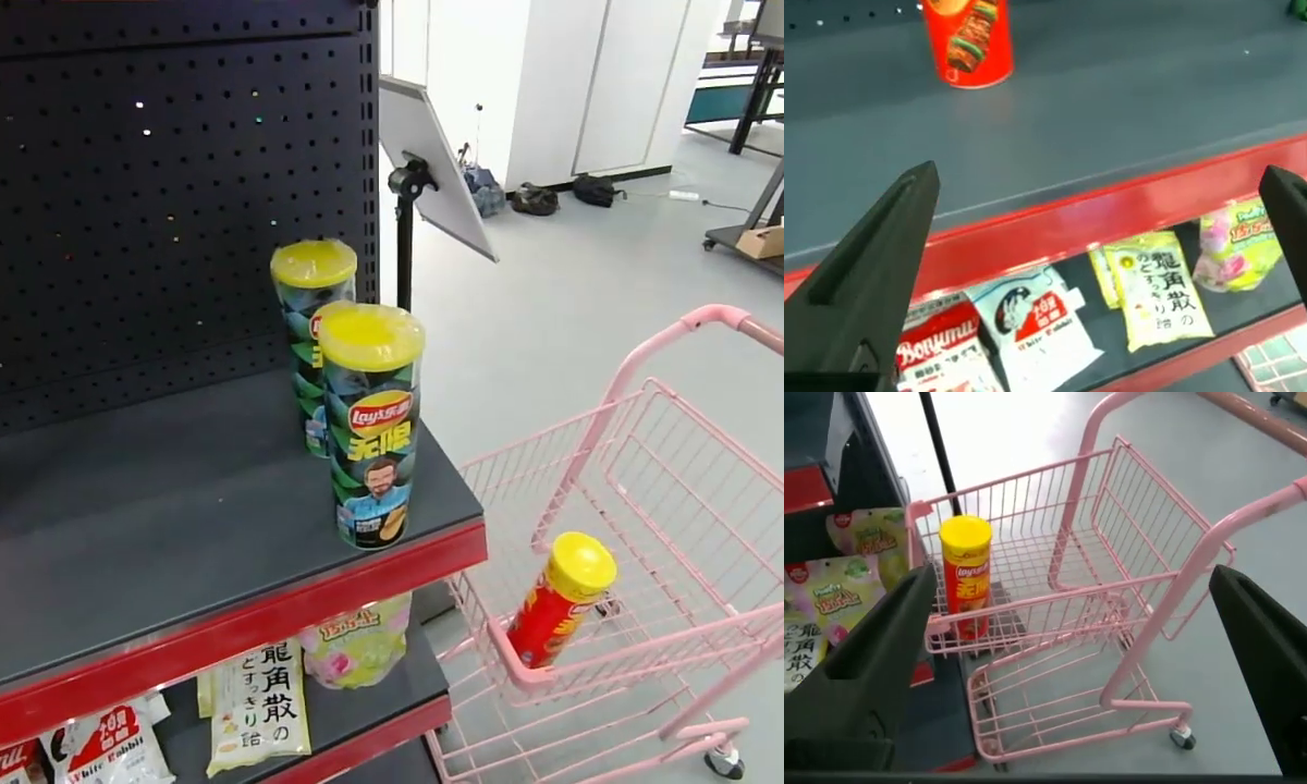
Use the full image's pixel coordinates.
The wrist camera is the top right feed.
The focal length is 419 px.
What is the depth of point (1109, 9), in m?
0.46
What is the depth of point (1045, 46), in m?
0.40
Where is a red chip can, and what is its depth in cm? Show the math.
Pixel: (964, 18)
Endpoints: (926, 26), (1009, 18)
Apparent size = √((1009 - 926)² + (26 - 18)²) = 83 px
Real size ≈ 6.3 cm
Distance from the camera = focal length × real size / apparent size = 419 × 6.3 / 83 = 31.8 cm
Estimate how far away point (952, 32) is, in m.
0.31
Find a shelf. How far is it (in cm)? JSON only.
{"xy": [1148, 101], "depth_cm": 33.2}
